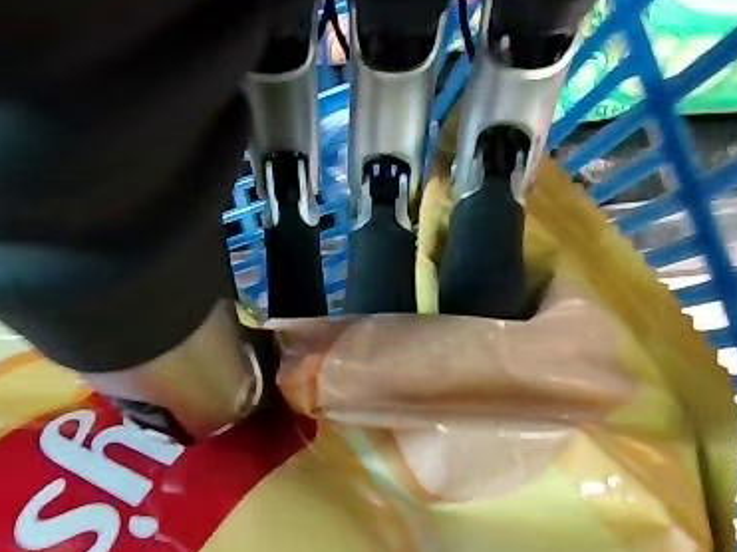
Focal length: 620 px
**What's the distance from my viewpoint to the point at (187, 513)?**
Depth: 77 mm.

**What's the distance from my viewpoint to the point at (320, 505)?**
Depth: 78 mm.

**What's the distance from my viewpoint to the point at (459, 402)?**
Depth: 93 mm.

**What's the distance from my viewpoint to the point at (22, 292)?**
Depth: 57 mm.

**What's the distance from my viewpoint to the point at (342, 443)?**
Depth: 87 mm.

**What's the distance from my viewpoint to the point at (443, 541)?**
Depth: 77 mm.

